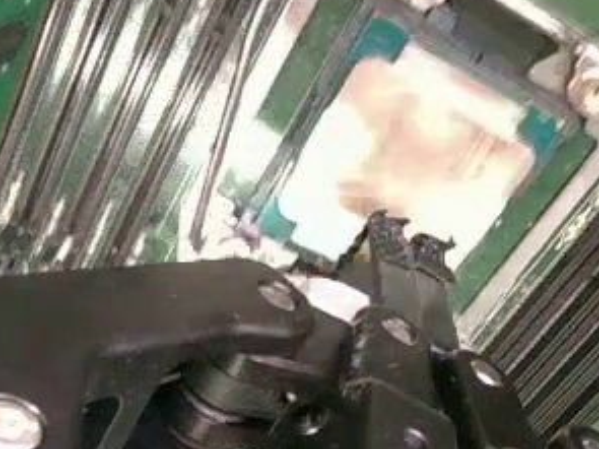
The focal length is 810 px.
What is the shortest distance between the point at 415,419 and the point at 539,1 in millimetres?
97

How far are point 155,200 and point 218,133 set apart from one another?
0.072 feet

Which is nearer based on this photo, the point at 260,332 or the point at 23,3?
the point at 260,332

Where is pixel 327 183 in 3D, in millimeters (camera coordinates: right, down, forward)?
(6, -8, 172)

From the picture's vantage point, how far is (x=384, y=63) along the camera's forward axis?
0.528 feet

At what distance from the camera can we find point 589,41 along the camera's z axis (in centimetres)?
16.1

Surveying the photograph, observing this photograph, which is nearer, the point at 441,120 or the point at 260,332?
the point at 260,332

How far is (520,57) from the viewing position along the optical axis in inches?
6.39

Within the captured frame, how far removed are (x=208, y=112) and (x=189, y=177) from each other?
0.051ft

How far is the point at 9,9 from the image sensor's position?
0.479 feet

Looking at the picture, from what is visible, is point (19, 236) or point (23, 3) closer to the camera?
point (23, 3)

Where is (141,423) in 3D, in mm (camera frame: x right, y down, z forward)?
(-21, 26, 104)

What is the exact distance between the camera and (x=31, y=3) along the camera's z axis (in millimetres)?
153

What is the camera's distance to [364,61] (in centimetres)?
16.1

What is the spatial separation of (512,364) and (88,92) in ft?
0.388

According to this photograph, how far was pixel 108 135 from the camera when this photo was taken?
17.5 centimetres

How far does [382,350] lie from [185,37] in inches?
3.25

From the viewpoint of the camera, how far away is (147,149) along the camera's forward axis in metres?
0.177

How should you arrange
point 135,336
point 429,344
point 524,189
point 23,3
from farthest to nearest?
point 524,189 > point 23,3 > point 429,344 > point 135,336

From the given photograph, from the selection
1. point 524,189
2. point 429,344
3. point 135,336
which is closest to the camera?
point 135,336

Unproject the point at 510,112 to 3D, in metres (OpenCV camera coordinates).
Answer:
(0.043, -0.022, 0.164)

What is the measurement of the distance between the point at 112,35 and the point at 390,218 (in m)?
0.066

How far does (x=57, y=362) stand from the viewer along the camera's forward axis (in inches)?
3.14
